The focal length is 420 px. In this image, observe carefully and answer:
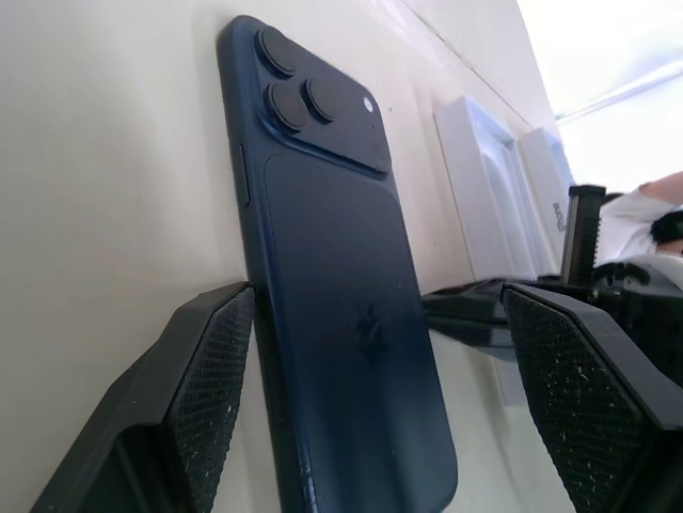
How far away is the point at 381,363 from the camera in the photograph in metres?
0.130

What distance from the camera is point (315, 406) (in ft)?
0.332

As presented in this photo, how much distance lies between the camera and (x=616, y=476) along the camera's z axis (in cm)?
6.1

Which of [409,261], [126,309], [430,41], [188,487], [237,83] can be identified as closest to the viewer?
[188,487]

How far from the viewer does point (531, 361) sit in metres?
0.089

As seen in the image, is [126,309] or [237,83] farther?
[237,83]

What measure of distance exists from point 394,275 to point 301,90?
0.231ft

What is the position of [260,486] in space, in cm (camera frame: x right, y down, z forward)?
(-1.9, 5.2, 9.6)

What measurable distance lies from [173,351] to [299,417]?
41mm

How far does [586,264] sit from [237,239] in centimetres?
14.2

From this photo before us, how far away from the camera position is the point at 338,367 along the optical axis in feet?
0.369

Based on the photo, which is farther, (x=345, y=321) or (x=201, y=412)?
(x=345, y=321)

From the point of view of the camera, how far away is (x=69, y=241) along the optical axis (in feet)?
0.267

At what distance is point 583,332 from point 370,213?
9.0 centimetres

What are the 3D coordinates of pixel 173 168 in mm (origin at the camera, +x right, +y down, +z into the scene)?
(-41, -22, 103)

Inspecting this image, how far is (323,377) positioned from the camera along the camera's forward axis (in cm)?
10.6

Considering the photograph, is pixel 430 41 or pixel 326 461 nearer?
pixel 326 461

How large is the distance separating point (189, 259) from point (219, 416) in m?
0.040

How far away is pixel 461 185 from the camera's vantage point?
24.2 centimetres

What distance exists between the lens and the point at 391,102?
214mm

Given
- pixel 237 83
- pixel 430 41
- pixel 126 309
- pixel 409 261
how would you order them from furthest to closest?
pixel 430 41 → pixel 409 261 → pixel 237 83 → pixel 126 309

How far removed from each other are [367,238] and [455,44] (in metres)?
0.258

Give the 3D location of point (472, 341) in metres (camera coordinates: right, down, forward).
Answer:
(0.049, 0.031, 0.160)
